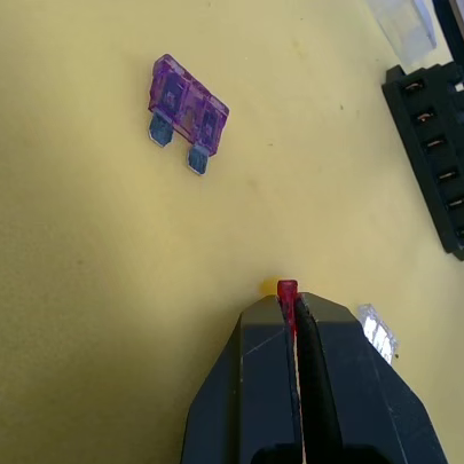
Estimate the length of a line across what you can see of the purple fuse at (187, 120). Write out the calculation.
True span ≈ 1.9 cm
Endpoints: (151, 88), (217, 147)
Apparent span = √((217 − 151)² + (147 − 88)²) = 89 px
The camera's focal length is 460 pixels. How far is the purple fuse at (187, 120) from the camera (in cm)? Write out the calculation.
Depth = focal length × true span ÷ apparent span = 460 × 1.9 ÷ 89 = 9.8 cm
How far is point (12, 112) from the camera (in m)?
0.075
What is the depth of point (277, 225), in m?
0.122
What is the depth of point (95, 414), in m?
0.069
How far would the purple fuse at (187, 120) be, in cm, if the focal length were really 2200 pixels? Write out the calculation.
Depth = focal length × true span ÷ apparent span = 2200 × 1.9 ÷ 89 = 47.0 cm
